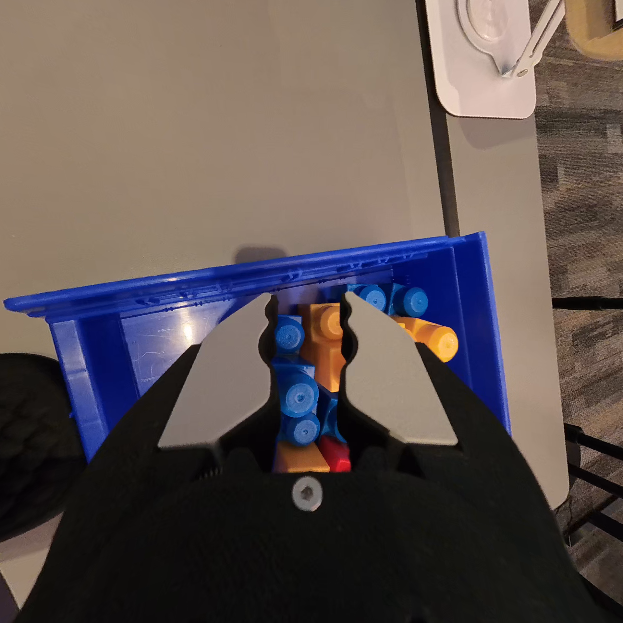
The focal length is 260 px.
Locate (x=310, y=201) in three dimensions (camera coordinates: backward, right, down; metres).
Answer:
(-0.258, -0.001, -0.108)

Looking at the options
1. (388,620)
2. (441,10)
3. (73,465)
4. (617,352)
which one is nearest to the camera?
(388,620)

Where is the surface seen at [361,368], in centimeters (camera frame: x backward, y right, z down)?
(-8.4, 1.6, 1.8)

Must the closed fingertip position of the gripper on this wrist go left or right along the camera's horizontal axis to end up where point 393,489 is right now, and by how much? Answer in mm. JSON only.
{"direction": "right", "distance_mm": 17}

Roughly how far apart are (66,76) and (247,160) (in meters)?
0.137

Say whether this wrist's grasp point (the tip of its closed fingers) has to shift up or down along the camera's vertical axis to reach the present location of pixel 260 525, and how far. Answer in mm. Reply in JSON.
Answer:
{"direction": "down", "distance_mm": 44}

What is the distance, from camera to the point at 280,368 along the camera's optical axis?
0.174 meters

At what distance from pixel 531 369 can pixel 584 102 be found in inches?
85.03

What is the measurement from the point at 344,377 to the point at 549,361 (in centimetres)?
45.2

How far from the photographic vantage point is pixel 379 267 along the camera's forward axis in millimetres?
263

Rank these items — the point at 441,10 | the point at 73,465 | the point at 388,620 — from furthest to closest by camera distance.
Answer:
the point at 441,10
the point at 73,465
the point at 388,620

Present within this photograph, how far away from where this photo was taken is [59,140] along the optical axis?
195 mm

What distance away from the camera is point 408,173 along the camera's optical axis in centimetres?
29.2

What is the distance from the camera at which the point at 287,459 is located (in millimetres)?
189

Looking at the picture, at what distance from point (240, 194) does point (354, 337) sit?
198 millimetres

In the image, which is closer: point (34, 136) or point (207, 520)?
point (207, 520)

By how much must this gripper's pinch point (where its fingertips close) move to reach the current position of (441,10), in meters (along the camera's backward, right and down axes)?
(-0.149, 0.147, -0.332)

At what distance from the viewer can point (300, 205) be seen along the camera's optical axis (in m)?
0.255

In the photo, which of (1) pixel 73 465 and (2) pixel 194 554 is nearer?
(2) pixel 194 554

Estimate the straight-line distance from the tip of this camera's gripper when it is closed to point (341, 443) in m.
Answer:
0.140

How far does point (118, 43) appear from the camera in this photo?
0.204m

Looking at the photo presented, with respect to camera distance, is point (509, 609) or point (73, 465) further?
point (73, 465)

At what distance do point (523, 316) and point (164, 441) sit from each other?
1.450ft

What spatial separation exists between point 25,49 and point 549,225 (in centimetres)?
199.7

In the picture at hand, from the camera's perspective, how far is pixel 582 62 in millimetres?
1509

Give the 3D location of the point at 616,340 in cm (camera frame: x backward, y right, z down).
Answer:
(-167.1, 194.7, 18.8)

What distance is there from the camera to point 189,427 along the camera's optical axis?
6.6 centimetres
